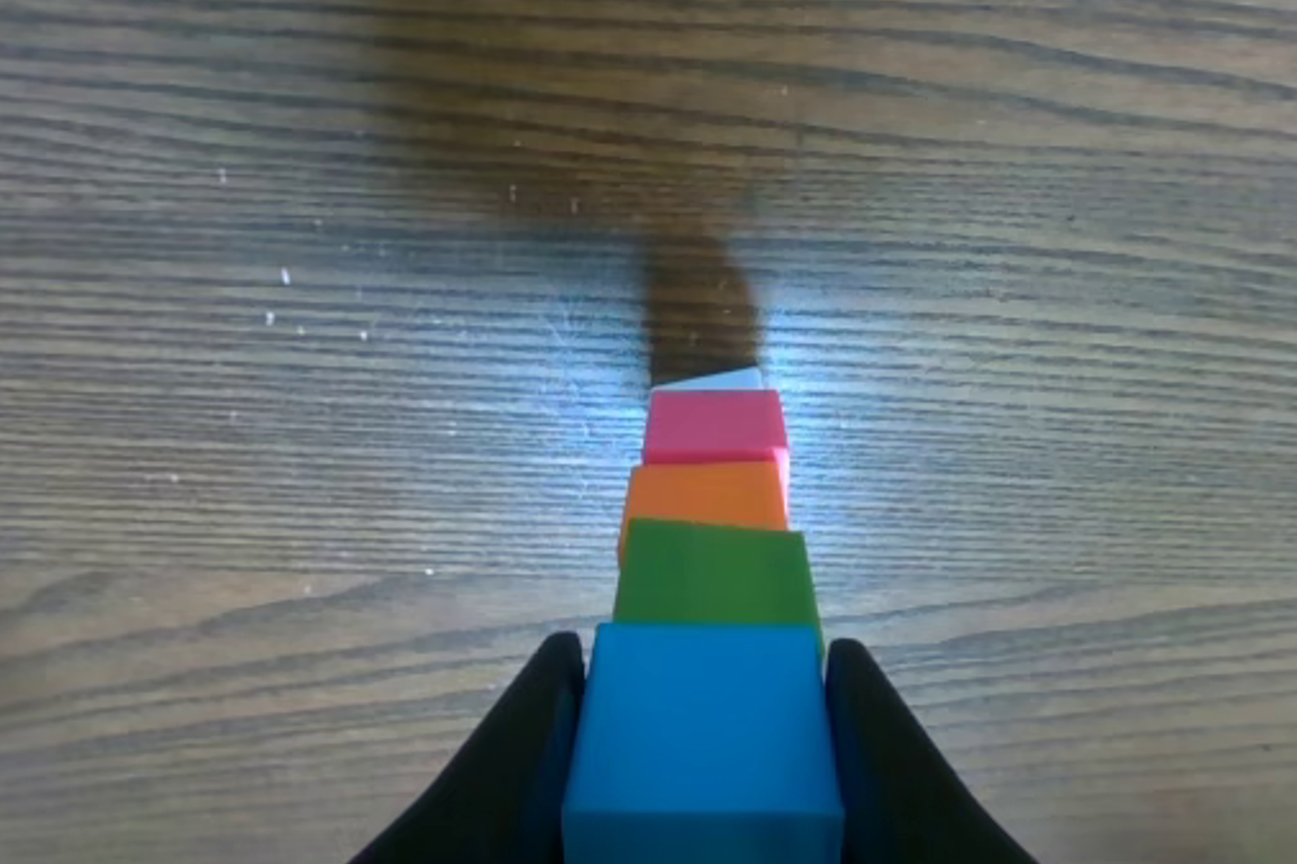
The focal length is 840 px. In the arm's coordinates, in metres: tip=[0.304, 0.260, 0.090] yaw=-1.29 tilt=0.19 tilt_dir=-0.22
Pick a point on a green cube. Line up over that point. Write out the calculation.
Green cube: pixel (711, 573)
Going straight down, the gripper lands at: (707, 674)
Gap right in the image ≈ 0.001 m
Gap up in the image ≈ 0.001 m
Image right, in the arm's axes = (cos(yaw), sin(yaw)) = (cos(-1.29), sin(-1.29)) = (0.277, -0.961)
Image up, in the arm's axes = (-sin(yaw), cos(yaw)) = (0.961, 0.277)
Move = gap right · image right + gap up · image up = 0.001 · (0.277, -0.961) + 0.001 · (0.961, 0.277) = (0.001, -0.001) m
Goal = tip + move = (0.304, 0.260) + (0.001, -0.001) = (0.305, 0.259) m
Length of the move = √(0.001² + (-0.001)²) = 0.001 m
Lined up before the move (within 0.02 m)? 0.001 < 0.02, so yes
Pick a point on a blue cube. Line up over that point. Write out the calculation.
Blue cube: pixel (706, 785)
Going straight down, the gripper lands at: (707, 674)
Gap right in the image ≈ 0.000 m
Gap up in the image ≈ 0.002 m
Image right, in the arm's axes = (cos(yaw), sin(yaw)) = (cos(-1.29), sin(-1.29)) = (0.277, -0.961)
Image up, in the arm's axes = (-sin(yaw), cos(yaw)) = (0.961, 0.277)
Move = gap right · image right + gap up · image up = 0.000 · (0.277, -0.961) + 0.002 · (0.961, 0.277) = (0.002, 0.001) m
Goal = tip + move = (0.304, 0.260) + (0.002, 0.001) = (0.306, 0.261) m
Length of the move = √(0.002² + 0.001²) = 0.002 m
Lined up before the move (within 0.02 m)? 0.002 < 0.02, so yes
